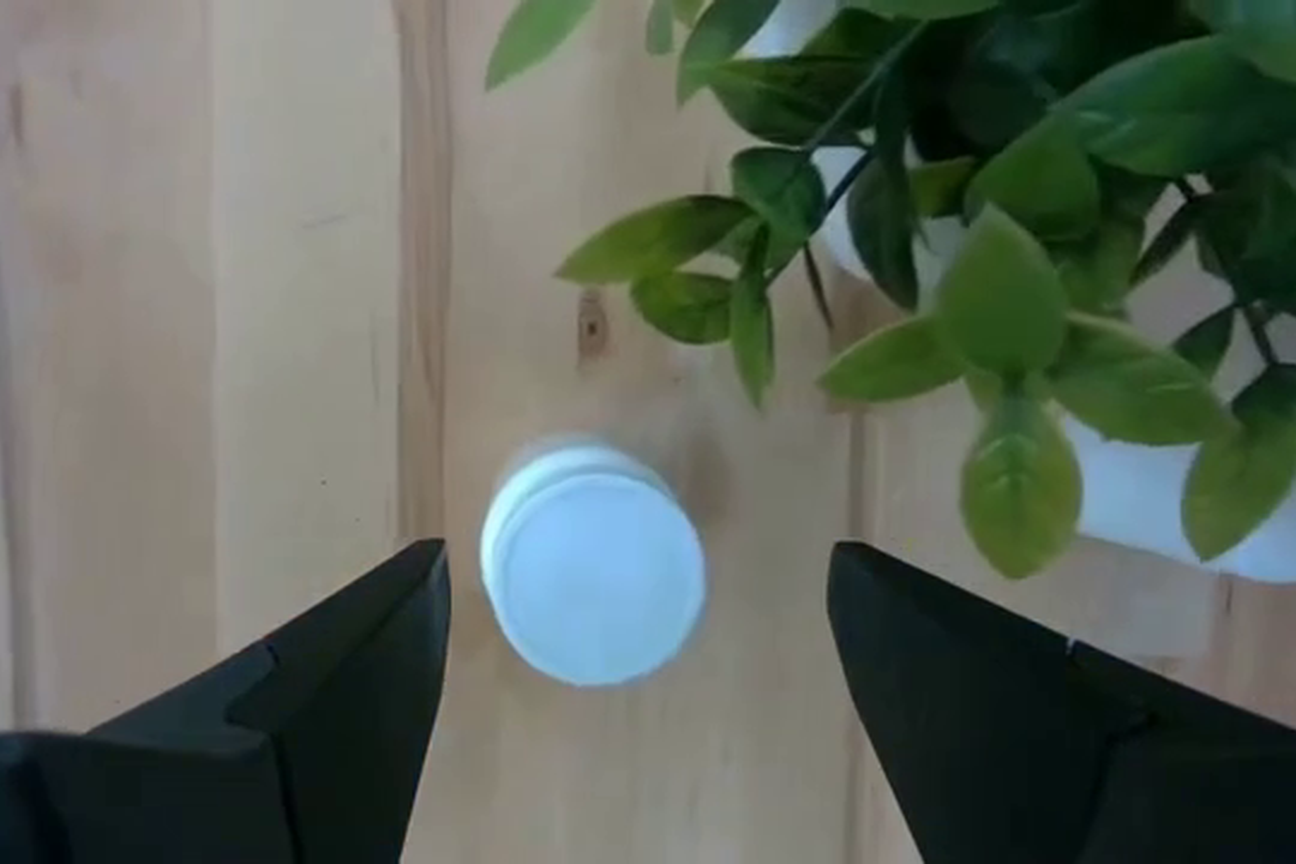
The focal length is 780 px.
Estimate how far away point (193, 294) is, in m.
0.185
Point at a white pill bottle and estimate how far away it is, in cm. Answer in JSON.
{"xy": [591, 577], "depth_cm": 12.4}
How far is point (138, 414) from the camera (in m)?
0.186
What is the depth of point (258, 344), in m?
0.186
